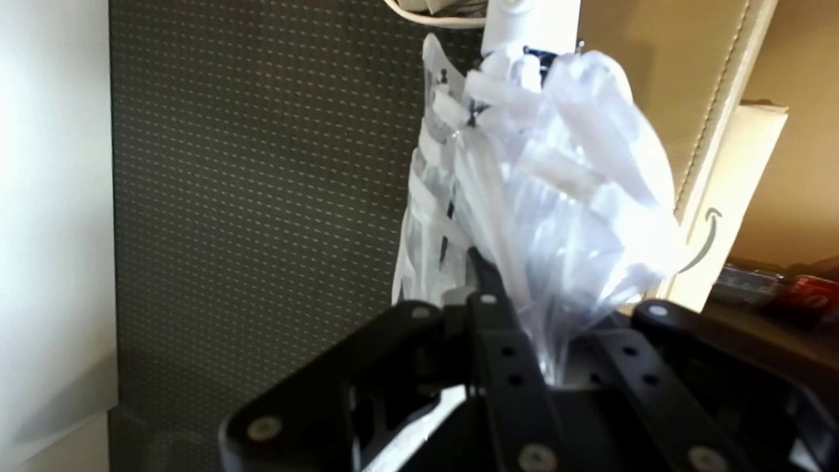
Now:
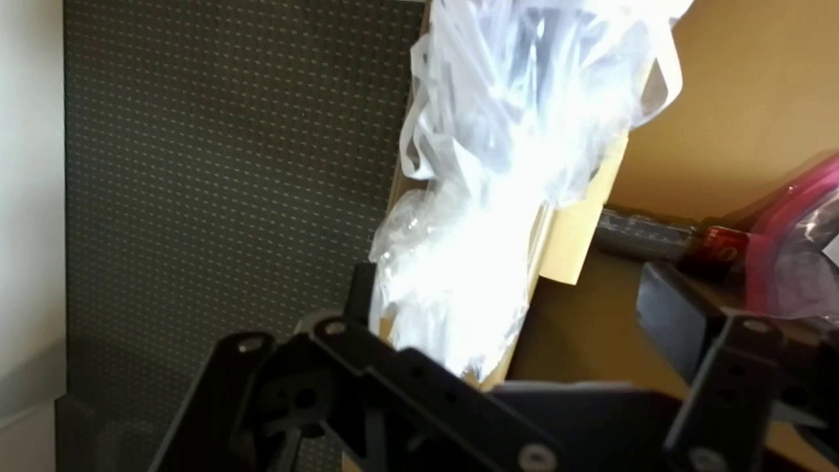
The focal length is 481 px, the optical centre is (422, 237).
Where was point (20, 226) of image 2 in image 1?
[73, 245]
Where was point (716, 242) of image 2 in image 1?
[805, 289]
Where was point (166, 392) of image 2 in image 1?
[213, 403]
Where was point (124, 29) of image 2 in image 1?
[168, 52]
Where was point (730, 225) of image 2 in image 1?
[819, 274]
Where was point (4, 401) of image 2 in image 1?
[61, 412]
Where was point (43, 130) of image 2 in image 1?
[93, 152]
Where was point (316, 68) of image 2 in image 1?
[358, 87]
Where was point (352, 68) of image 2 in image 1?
[395, 86]
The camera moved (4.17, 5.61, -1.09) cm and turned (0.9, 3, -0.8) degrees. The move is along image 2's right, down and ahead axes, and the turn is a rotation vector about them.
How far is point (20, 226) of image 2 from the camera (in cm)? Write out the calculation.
Same point in image 1: (73, 245)
Lens distortion: small
Corrected for the turn = (73, 245) rotated by (-0.9, -3, 0.8) degrees = (33, 248)
Disparity in y = 248 - 226 = 22 px
Pixels from centre = 248 - 237 = 11 px
Depth = (focal length * move down - pixels from centre * move ahead) / disparity = (481 * 5.61 - 11 * (-1.09)) / 22 = (2698.41 - (-11.99)) / 22 = 2710.4 / 22 = 123.2 cm
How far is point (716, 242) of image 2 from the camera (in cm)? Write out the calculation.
Same point in image 1: (805, 289)
Lens distortion: small
Corrected for the turn = (805, 289) rotated by (-0.9, -3, 0.8) degrees = (765, 299)
Disparity in y = 299 - 242 = 57 px
Pixels from centre = 299 - 237 = 62 px
Depth = (focal length * move down - pixels from centre * move ahead) / disparity = (481 * 5.61 - 62 * (-1.09)) / 57 = (2698.41 - (-67.58)) / 57 = 2765.99 / 57 = 48.5 cm
